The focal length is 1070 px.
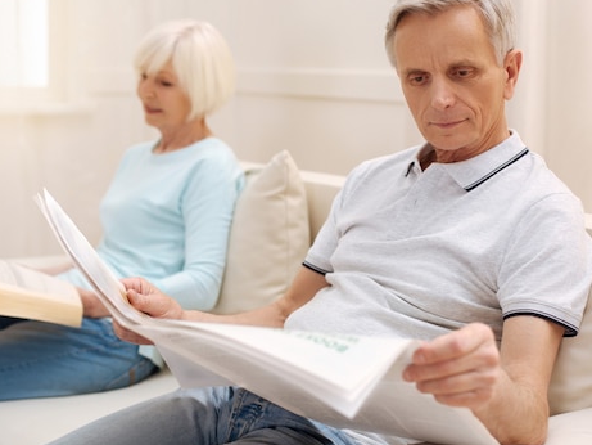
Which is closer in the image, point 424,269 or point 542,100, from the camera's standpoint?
point 424,269

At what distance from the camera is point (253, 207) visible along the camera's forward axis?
2.31 meters

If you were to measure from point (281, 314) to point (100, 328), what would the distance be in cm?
58

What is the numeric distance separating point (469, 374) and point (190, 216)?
135cm

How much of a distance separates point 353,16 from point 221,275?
3.50 feet

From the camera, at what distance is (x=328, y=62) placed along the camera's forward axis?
3187mm

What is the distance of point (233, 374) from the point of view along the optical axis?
1.26 m

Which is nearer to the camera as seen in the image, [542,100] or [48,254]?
[542,100]

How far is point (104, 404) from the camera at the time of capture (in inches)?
82.4

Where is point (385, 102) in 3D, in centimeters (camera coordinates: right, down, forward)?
(24, -33, 291)

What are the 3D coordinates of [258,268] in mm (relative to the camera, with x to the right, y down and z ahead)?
(-80, 98, 2283)

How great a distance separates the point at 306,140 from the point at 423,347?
7.74 ft

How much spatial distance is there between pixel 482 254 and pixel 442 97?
23 centimetres

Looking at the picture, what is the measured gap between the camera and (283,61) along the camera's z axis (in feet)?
11.3

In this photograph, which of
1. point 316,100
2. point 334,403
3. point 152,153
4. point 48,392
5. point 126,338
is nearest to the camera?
point 334,403

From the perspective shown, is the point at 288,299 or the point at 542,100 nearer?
the point at 288,299

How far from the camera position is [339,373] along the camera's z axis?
943 millimetres

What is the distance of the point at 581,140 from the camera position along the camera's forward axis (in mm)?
2175

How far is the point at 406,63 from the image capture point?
5.10 ft

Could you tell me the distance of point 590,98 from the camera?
7.07 ft

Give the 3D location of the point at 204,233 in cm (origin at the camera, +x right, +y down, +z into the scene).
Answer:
(-20, 2, 230)

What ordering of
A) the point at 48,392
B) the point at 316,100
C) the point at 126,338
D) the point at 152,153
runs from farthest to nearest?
the point at 316,100, the point at 152,153, the point at 48,392, the point at 126,338

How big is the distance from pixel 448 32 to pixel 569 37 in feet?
2.53
